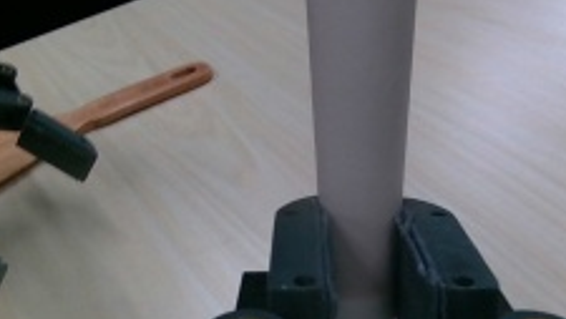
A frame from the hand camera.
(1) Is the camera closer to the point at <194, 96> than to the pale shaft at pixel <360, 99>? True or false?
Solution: false
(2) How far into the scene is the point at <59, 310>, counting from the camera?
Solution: 26 centimeters
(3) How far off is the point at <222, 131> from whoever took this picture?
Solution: 36 centimeters
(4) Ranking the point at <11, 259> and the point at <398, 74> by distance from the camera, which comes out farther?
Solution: the point at <11, 259>
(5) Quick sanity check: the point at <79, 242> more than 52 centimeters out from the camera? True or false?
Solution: false
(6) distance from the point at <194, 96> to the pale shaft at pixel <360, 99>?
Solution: 32 centimeters
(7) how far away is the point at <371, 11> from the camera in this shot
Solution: 8 centimeters
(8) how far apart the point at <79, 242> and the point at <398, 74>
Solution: 26 centimeters
